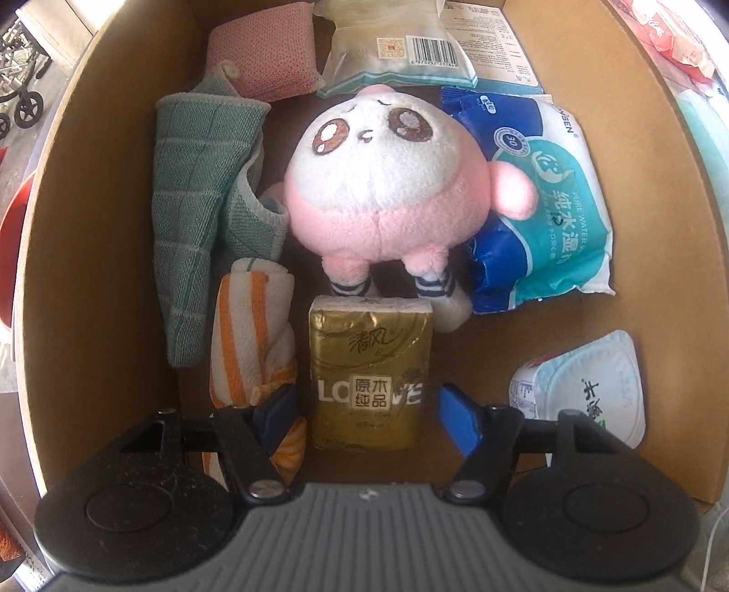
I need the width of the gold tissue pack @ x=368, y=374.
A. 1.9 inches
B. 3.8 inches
A
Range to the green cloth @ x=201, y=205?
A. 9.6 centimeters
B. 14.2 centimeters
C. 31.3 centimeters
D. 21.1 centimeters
B
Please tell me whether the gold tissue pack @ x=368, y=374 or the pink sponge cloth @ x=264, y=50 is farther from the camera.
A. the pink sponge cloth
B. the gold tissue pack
A
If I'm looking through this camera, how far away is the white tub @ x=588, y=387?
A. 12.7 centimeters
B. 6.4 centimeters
A
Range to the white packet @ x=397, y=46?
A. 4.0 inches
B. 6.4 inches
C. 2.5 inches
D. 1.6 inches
B
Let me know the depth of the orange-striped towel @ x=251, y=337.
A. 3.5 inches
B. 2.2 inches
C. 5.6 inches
C
